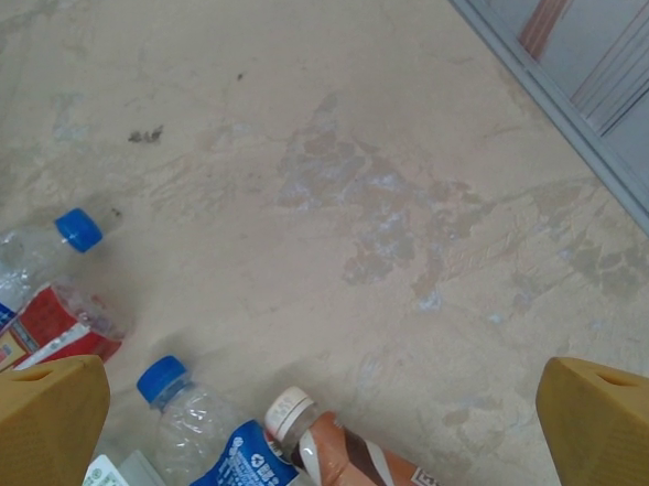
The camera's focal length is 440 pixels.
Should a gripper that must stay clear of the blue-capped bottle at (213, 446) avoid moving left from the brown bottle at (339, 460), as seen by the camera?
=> yes
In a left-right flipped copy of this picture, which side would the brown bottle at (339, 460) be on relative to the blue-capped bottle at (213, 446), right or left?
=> left
